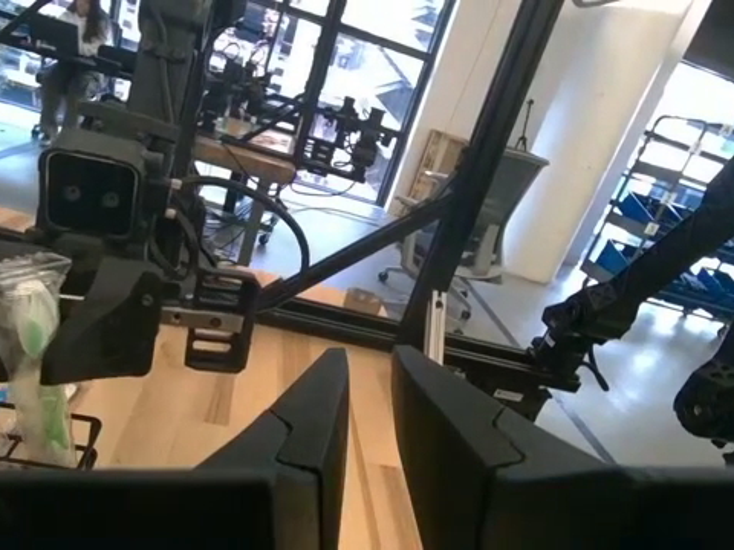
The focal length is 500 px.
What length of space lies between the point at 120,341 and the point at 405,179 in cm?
400.0

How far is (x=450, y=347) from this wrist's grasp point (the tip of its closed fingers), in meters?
0.645

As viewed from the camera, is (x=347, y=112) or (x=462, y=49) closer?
(x=347, y=112)

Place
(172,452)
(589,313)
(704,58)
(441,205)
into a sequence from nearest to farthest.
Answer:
(172,452) → (441,205) → (589,313) → (704,58)

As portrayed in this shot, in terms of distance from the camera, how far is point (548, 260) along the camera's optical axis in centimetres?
435.3

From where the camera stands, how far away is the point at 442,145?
158.17 inches

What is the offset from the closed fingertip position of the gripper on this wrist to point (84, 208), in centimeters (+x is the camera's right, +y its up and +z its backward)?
(-14.8, 5.5, -13.6)

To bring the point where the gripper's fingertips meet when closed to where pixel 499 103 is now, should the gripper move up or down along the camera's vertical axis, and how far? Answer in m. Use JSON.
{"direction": "up", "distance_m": 0.223}

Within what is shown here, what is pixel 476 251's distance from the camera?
2.436 meters

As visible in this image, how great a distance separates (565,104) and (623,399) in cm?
227.6

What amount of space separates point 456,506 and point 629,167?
4943 mm

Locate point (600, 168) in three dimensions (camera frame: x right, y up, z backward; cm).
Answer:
(185.2, 84.6, -409.5)

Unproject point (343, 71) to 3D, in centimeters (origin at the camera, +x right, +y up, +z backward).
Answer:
(-18.1, 150.9, -366.9)

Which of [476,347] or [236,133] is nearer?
[476,347]

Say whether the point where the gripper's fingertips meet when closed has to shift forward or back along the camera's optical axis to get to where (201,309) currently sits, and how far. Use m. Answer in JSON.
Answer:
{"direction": "forward", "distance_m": 0.151}

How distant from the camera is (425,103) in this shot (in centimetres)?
389.9

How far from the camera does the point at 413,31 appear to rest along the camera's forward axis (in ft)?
12.065

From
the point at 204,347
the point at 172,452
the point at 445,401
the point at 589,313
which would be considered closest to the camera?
the point at 445,401

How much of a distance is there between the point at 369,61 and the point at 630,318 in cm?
340.9

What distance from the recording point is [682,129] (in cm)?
431.7

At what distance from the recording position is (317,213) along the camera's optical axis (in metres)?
3.792

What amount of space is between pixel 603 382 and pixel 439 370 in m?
0.792

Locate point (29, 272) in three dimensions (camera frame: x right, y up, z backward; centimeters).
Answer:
(-14.1, 0.1, -19.5)

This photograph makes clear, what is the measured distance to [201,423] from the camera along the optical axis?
447 millimetres

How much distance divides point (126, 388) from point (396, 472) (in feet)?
0.893

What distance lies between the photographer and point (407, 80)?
375.9 centimetres

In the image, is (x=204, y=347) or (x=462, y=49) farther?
(x=462, y=49)
